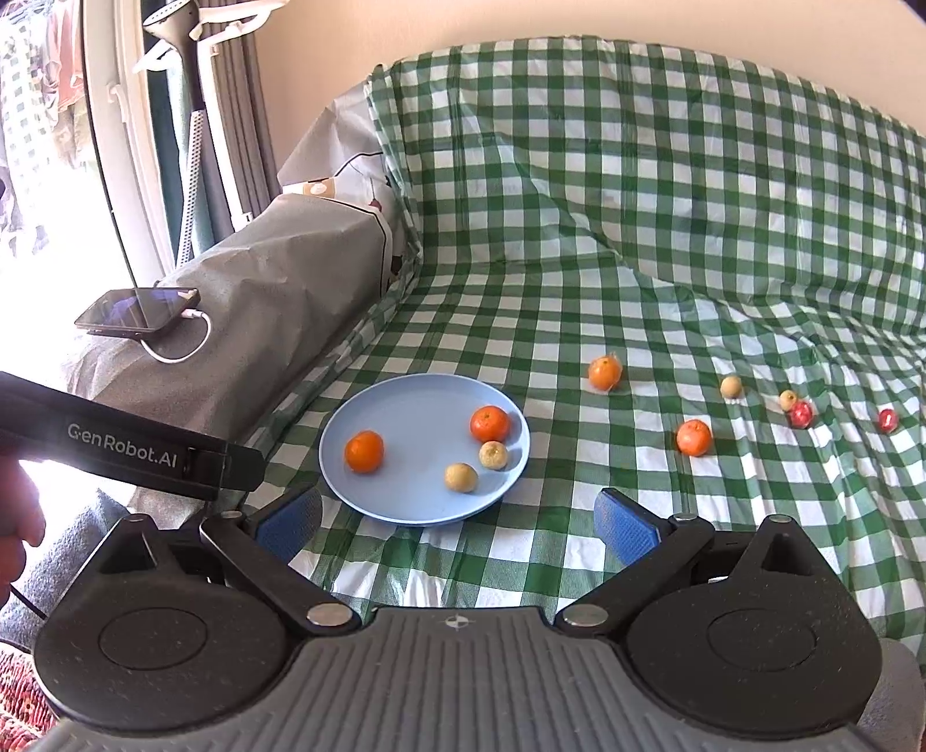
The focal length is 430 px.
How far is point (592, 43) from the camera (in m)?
0.522
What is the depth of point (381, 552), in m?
0.321
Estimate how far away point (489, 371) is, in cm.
51.4
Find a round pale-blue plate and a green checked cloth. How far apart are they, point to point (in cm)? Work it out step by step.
Round pale-blue plate: pixel (359, 492), depth ≈ 36.5 cm
Green checked cloth: pixel (579, 301), depth ≈ 61.4 cm
Offset across the image ≈ 34.3 cm
Depth offset = 61.4 − 36.5 = 24.9 cm
Total distance = √(offset across the image² + depth offset²) = √(34.3² + 24.9²) = 42.4 cm
